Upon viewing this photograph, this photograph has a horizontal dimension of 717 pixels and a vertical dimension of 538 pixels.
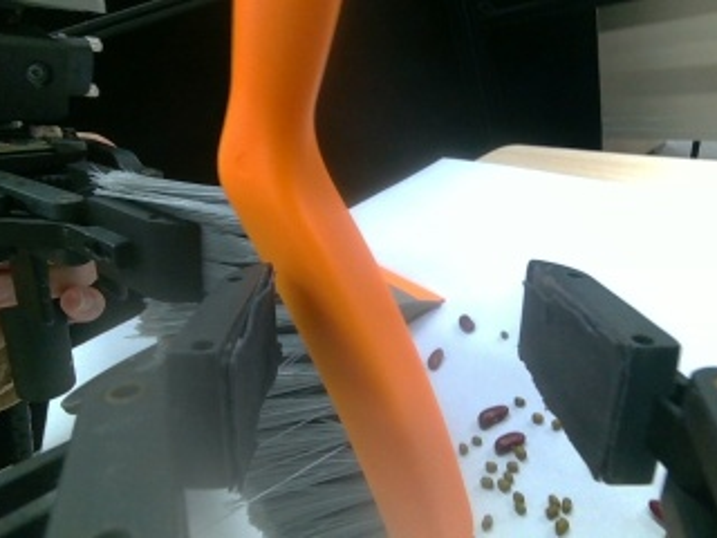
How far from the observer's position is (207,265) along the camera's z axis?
140 millimetres

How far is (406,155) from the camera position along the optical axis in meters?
1.284

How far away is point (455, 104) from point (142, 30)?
30.72 inches

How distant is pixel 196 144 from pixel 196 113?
0.071m

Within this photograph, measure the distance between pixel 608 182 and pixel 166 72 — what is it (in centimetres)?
99.0

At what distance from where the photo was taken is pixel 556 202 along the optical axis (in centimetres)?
42.3

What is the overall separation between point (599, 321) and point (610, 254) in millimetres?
298

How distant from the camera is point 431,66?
1255mm

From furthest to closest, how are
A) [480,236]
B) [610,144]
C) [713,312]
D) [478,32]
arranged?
1. [610,144]
2. [478,32]
3. [480,236]
4. [713,312]

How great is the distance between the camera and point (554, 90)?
122.3cm

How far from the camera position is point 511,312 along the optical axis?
0.314m

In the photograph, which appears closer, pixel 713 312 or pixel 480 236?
pixel 713 312

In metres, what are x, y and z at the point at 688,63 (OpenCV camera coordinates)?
(0.850, -0.527, 1.241)

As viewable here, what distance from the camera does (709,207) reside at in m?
0.342

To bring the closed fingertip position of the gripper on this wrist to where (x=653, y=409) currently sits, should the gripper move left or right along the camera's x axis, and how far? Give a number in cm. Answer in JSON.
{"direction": "right", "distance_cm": 3.2}

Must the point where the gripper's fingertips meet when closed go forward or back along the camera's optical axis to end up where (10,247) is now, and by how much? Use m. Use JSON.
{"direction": "forward", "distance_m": 0.032}

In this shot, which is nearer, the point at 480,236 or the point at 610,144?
the point at 480,236

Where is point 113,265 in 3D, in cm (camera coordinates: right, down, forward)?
(-6.9, -0.1, 13.7)

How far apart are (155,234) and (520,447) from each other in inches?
7.23

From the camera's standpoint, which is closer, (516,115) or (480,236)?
(480,236)

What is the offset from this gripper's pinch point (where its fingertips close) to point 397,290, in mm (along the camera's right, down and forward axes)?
(21, 10, 259)

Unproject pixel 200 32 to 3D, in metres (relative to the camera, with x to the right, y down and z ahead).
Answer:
(-0.357, -0.535, 1.094)

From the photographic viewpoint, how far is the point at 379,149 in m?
1.248

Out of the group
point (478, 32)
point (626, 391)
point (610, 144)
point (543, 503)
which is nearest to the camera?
point (626, 391)

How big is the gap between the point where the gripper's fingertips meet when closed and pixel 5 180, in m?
0.136

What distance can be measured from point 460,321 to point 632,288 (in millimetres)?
106

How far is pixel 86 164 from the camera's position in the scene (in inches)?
7.36
